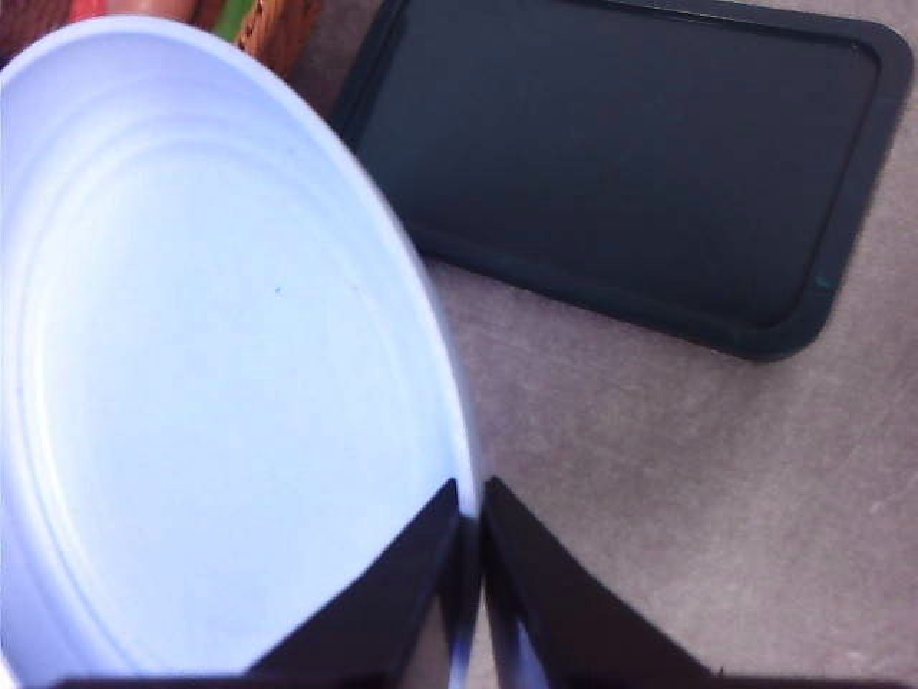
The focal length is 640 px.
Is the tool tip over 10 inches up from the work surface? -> No.
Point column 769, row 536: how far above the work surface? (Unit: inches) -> 0.0 inches.
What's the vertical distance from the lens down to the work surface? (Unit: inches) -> 11.5 inches.
